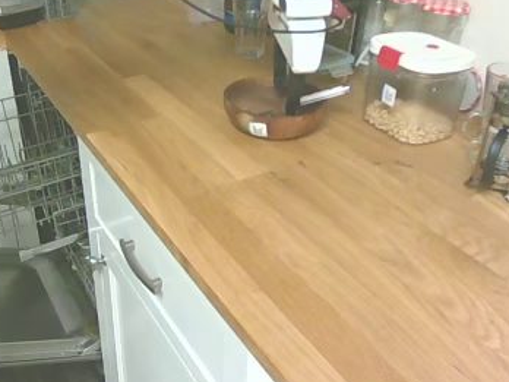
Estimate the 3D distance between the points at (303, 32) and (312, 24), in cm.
1.7
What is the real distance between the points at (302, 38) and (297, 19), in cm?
2.7
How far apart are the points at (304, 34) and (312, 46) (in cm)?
2.0
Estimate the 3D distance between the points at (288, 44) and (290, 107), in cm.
11.3
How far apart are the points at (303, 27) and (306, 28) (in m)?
0.004
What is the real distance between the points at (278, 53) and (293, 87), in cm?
9.7
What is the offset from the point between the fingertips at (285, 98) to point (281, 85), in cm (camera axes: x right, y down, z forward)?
-0.2, -2.5, 3.1
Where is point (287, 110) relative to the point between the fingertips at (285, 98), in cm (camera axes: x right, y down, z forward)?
-0.5, 2.2, -4.3
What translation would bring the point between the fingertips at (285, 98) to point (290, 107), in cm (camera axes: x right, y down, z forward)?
-0.1, 1.8, -4.7
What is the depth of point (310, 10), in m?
0.770
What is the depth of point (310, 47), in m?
0.788
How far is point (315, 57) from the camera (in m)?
0.796
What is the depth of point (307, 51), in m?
0.790
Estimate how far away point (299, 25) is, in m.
0.780
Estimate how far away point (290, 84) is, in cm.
86.3
